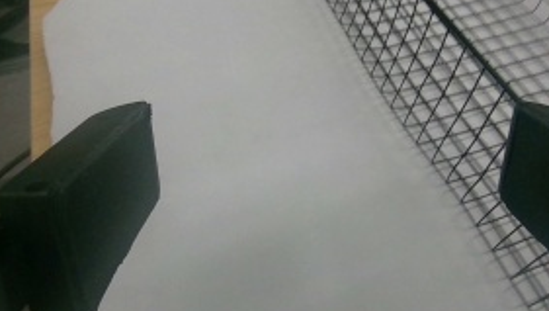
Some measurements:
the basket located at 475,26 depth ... 284 mm
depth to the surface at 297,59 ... 270 mm
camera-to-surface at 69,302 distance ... 72 mm
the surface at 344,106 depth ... 247 mm
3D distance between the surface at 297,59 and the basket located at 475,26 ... 130 mm
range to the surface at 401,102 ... 246 mm
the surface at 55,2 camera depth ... 336 mm
